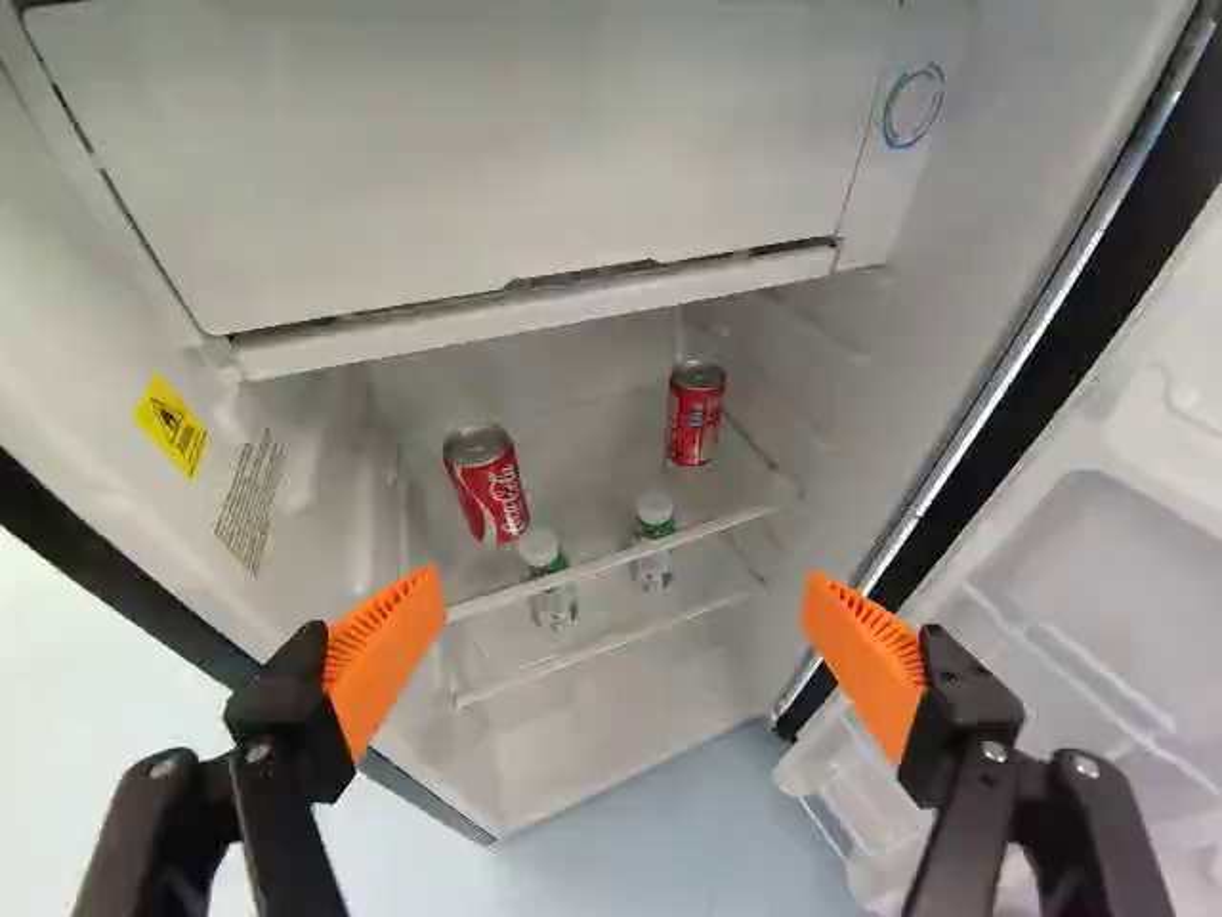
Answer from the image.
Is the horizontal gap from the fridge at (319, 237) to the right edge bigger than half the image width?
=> yes
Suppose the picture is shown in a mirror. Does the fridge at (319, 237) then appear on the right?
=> yes
